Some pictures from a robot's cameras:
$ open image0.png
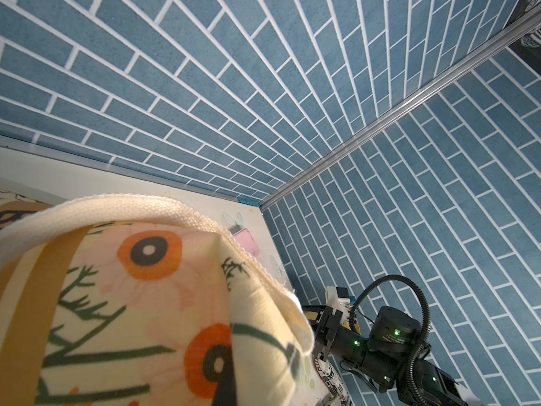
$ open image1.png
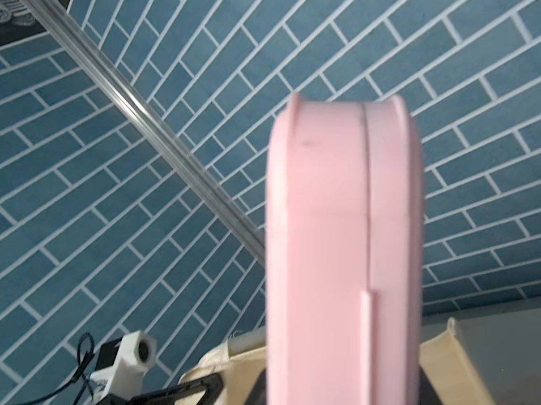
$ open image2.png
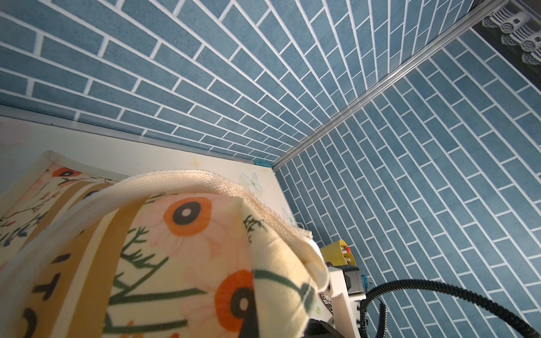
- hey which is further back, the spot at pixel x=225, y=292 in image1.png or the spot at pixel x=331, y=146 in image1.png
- The spot at pixel x=225, y=292 in image1.png.
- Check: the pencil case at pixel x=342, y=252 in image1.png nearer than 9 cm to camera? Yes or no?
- yes
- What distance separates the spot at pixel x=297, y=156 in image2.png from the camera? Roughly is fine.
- About 94 cm from the camera.
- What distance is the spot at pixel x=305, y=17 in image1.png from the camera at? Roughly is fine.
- Looks like 51 cm.
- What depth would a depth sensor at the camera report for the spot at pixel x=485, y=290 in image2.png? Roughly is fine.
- Maybe 60 cm.
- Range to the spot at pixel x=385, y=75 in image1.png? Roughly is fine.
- I'd say 50 cm.
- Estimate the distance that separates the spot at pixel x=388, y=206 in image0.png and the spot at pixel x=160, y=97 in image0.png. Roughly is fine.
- The distance is about 73 cm.
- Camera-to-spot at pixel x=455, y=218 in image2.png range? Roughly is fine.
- It's roughly 64 cm from the lens.
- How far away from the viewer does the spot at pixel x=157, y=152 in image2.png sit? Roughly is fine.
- Approximately 47 cm.
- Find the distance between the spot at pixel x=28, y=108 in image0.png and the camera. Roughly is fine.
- Its depth is about 30 cm.
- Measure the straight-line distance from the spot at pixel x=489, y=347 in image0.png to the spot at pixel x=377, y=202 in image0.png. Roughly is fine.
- About 46 cm, straight-line.
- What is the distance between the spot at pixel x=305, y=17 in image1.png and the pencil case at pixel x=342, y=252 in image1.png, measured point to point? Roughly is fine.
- I'd say 51 cm.
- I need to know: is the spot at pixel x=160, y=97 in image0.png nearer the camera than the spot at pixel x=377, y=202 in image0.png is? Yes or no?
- yes
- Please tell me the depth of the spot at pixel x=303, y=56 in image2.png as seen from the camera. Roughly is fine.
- Maybe 48 cm.
